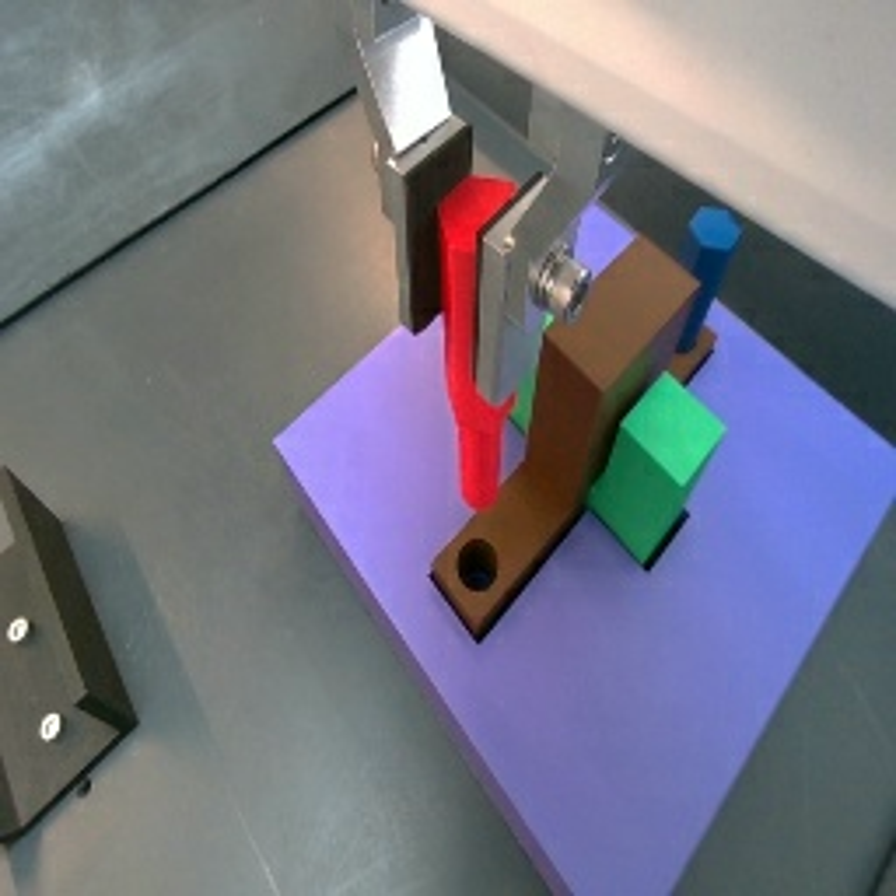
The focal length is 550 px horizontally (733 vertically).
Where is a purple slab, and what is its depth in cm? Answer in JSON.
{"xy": [614, 712], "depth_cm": 22.5}
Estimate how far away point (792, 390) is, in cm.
28.6
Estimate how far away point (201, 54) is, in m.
0.438
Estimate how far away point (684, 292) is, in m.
0.211
